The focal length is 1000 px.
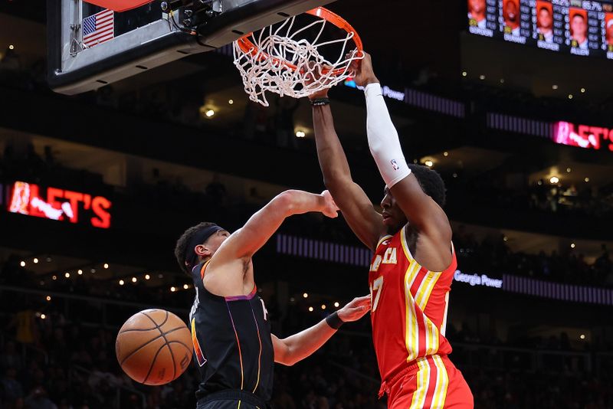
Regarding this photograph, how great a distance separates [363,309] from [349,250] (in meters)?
20.4

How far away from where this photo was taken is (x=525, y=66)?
117 feet

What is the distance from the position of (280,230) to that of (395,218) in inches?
791

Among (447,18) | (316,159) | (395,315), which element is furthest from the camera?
(447,18)

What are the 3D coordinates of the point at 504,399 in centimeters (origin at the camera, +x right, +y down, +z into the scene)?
(460, 453, 2320)

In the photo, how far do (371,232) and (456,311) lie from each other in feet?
93.3

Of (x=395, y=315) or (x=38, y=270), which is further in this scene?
(x=38, y=270)

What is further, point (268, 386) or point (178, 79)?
point (178, 79)

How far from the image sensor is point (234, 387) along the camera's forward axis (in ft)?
17.4

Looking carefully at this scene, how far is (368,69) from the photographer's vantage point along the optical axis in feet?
17.3

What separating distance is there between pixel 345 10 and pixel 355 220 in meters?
26.5

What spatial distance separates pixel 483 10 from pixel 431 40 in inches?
184

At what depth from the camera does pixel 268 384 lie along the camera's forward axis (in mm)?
5449

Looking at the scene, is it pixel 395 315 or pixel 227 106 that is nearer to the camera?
pixel 395 315

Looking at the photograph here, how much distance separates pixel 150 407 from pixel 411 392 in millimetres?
11943

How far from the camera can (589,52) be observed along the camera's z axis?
1125 inches

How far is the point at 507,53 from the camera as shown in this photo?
34.9 m

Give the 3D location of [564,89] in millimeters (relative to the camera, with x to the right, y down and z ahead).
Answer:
(9605, -4267, 37250)

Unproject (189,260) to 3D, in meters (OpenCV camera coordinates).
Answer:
(-0.68, 0.32, 5.78)

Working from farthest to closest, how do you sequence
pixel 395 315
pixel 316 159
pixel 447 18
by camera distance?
pixel 447 18, pixel 316 159, pixel 395 315

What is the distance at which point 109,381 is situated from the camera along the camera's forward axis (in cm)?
1642

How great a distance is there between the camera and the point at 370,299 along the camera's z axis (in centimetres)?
561

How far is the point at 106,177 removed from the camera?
91.9 ft
